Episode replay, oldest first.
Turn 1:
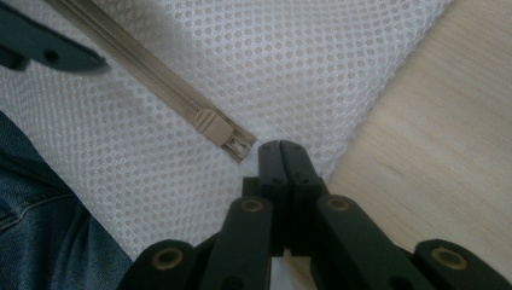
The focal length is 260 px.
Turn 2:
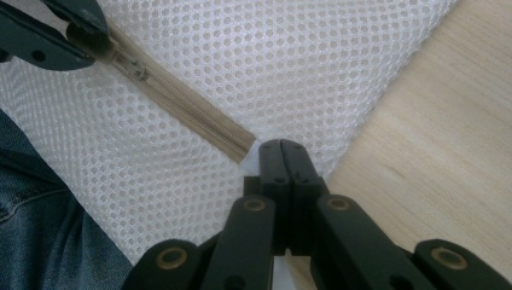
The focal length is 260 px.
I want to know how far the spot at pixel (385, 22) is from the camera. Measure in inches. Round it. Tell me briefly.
It's about 4 in away.

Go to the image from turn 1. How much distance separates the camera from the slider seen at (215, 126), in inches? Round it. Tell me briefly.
4 in, roughly.

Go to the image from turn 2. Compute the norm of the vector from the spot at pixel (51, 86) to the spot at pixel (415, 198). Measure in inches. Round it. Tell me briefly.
Straight line: 6 in.

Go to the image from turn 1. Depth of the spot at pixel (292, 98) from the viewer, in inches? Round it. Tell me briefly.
Close to 4 in.

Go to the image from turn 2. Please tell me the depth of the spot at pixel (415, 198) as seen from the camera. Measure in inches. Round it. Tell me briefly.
4 in.

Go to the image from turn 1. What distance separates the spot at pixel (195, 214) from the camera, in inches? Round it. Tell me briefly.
Estimated at 4 in.

